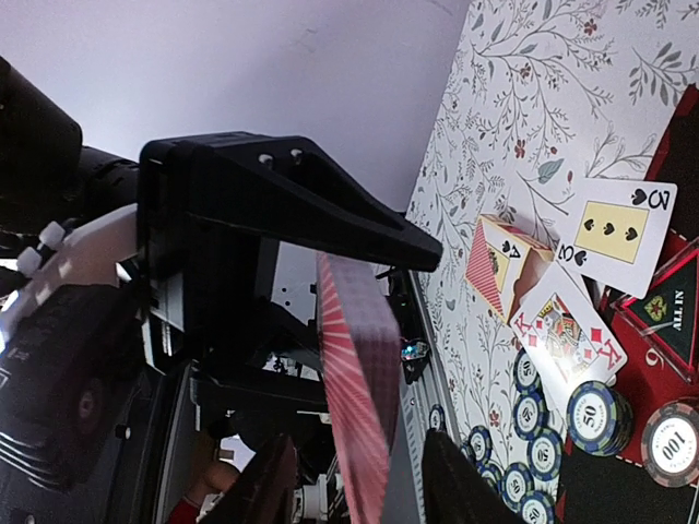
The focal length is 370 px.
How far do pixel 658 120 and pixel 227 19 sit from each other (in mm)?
536

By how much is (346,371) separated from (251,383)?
6.2 cm

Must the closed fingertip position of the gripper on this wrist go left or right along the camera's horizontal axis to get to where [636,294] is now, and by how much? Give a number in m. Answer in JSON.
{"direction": "right", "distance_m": 0.145}

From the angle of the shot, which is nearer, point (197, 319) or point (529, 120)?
point (197, 319)

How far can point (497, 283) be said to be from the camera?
0.919ft

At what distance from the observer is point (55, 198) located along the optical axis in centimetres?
12.6

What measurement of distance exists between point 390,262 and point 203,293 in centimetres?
7.0

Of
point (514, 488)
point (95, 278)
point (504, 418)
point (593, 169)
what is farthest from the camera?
point (504, 418)

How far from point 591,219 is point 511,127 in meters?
0.148

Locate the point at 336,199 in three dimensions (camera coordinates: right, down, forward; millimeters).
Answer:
(-5, -22, 137)

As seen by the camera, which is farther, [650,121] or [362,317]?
[650,121]

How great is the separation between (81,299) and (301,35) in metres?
0.522

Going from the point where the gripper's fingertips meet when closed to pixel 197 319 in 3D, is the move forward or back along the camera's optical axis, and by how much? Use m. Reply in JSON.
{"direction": "forward", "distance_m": 0.037}

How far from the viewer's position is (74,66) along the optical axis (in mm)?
441

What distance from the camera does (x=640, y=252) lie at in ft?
0.513

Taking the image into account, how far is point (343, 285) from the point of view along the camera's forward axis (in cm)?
9.4

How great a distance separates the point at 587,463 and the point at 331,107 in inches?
22.01

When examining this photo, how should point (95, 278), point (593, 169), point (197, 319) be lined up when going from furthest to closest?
point (593, 169) → point (197, 319) → point (95, 278)

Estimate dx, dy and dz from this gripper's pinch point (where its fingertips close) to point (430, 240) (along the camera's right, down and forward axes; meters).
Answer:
(0.024, -0.059, 0.026)

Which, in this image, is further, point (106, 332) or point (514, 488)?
point (514, 488)

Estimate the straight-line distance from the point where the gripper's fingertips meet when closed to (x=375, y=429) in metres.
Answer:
0.020

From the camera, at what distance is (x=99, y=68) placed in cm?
45.6

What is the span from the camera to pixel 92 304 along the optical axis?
81 millimetres

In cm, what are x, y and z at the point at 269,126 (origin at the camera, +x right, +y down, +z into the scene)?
(-13.3, -21.7, 56.9)

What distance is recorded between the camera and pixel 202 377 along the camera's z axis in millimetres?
133

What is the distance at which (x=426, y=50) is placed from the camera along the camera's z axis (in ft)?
1.646

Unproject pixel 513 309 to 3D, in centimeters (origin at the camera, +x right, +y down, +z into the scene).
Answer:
(12.1, 3.7, 25.9)
